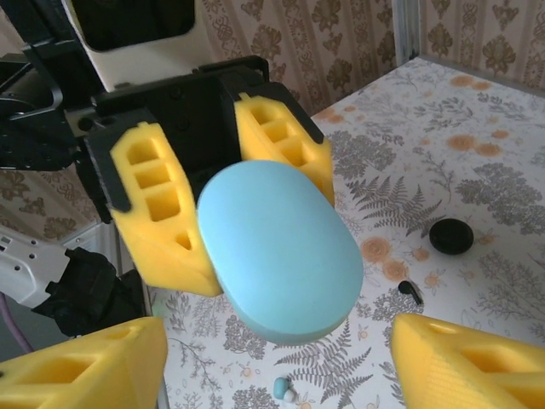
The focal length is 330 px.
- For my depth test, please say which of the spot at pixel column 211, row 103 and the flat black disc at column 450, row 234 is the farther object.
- the flat black disc at column 450, row 234
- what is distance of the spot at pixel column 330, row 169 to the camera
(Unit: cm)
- 12.6 centimeters
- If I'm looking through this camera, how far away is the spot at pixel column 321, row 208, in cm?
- 10.1 centimeters
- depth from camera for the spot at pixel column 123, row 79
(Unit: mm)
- 145 millimeters
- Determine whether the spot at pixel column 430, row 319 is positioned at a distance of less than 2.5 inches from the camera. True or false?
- false
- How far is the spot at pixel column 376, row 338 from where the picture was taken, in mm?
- 370 millimeters
